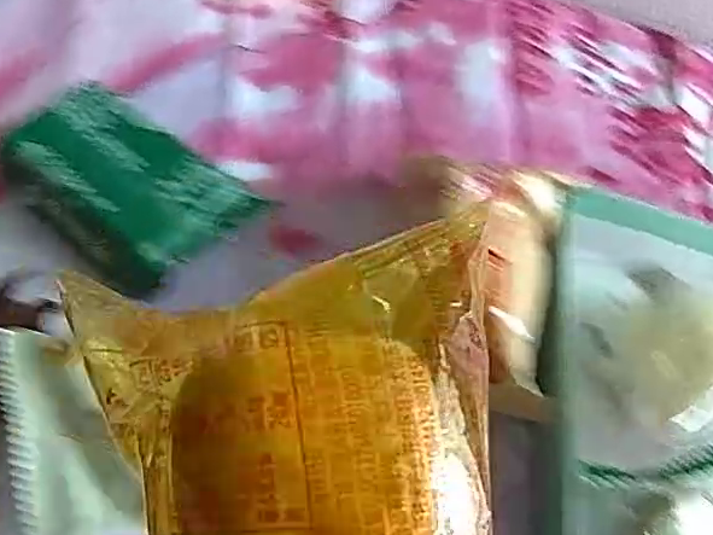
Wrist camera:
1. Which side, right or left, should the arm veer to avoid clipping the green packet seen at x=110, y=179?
right
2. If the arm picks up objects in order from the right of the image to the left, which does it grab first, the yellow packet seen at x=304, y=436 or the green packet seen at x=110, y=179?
the yellow packet
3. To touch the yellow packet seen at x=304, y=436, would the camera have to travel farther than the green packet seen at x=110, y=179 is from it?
no
